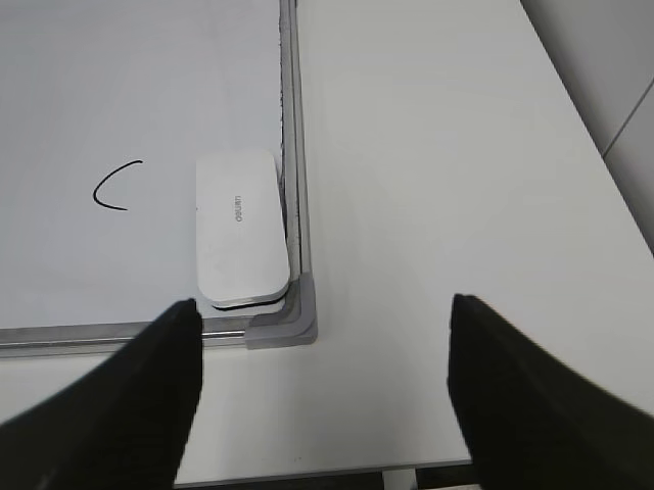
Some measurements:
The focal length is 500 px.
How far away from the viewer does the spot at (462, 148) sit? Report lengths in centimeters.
44.6
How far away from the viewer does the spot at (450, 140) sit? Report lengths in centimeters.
45.2
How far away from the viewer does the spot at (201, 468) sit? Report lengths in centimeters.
29.2
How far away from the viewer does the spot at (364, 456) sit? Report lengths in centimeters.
29.7
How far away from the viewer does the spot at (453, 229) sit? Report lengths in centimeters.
39.4
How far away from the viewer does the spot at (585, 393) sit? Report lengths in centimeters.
7.8
